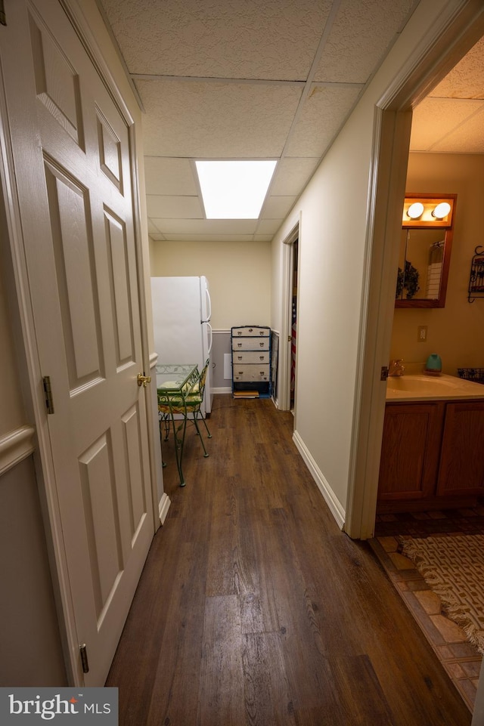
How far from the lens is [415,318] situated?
206cm

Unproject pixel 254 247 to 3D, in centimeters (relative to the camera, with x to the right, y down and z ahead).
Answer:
(20, -181, 421)

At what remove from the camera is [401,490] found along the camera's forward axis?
5.67 ft

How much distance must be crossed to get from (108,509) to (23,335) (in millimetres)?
758

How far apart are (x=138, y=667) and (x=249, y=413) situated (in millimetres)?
2682

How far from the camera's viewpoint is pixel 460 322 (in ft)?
6.78

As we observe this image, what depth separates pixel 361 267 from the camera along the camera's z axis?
143 cm

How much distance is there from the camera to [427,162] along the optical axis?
1.92m

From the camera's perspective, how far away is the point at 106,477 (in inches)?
39.8

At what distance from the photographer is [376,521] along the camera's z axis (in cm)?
175

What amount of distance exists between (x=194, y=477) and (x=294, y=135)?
255 centimetres

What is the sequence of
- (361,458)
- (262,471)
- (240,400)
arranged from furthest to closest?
1. (240,400)
2. (262,471)
3. (361,458)

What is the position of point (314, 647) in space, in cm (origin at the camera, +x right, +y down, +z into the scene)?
(29, 114, 108)

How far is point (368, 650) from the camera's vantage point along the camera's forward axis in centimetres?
107

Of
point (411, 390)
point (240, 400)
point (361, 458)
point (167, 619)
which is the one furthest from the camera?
point (240, 400)

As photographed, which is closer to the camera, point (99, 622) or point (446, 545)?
point (99, 622)

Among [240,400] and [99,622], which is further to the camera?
[240,400]

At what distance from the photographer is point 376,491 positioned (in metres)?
1.56

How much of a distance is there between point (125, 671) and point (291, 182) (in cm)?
313

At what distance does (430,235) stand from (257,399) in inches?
114

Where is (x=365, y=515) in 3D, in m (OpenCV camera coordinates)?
(0.72, 0.89, 1.57)

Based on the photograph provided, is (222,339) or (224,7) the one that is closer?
(224,7)

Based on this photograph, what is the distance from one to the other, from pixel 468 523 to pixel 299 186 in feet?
9.31
